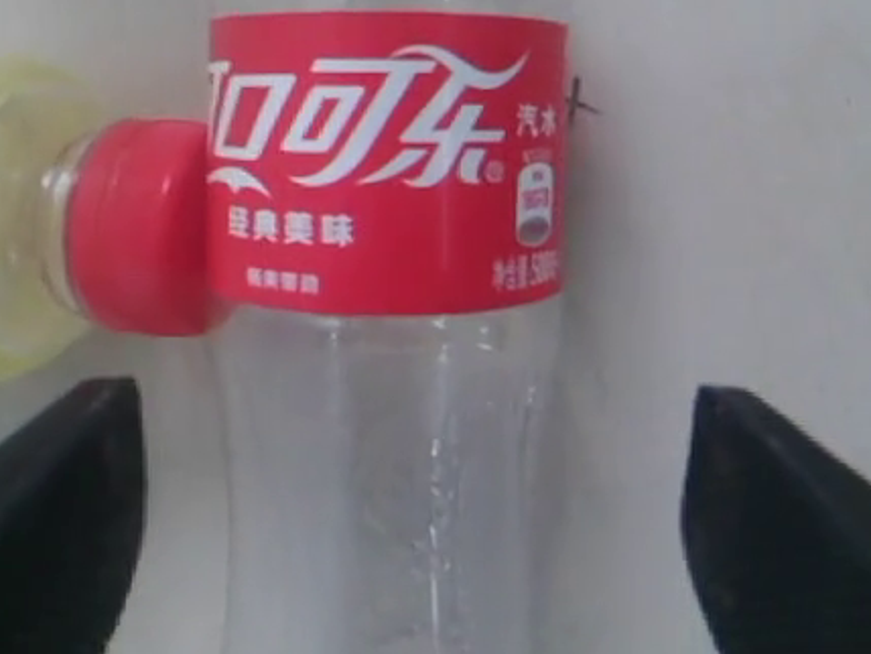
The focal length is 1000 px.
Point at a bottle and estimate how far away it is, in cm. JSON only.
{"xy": [388, 31], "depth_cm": 13.9}
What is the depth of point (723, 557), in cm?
10.7
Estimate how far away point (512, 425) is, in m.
0.207
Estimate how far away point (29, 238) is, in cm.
17.8
